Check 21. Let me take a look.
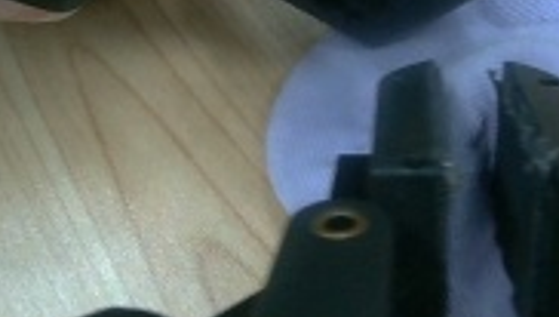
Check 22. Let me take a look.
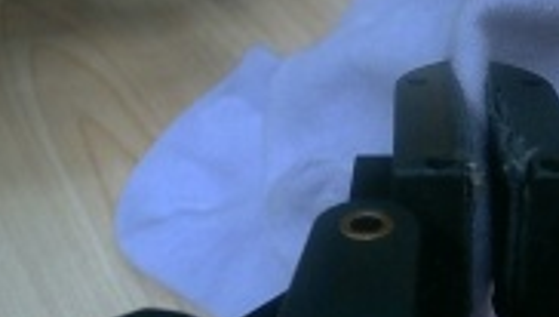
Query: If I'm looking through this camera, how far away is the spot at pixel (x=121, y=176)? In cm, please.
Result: 21 centimeters, roughly.
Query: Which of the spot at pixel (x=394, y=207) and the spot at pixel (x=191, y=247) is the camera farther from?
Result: The spot at pixel (x=191, y=247) is further away.
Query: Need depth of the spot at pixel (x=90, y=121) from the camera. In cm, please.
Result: I'd say 22 centimeters.
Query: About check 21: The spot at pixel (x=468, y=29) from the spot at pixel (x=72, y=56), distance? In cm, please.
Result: About 8 centimeters apart.
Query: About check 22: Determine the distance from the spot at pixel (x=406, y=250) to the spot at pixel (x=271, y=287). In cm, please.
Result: Straight line: 12 centimeters.
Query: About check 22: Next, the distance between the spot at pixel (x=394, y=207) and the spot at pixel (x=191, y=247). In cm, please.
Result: They're about 12 centimeters apart.
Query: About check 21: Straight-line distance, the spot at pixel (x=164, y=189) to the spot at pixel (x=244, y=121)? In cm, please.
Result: Estimated: 2 centimeters.
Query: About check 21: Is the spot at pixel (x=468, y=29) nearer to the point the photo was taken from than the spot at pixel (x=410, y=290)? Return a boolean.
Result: false
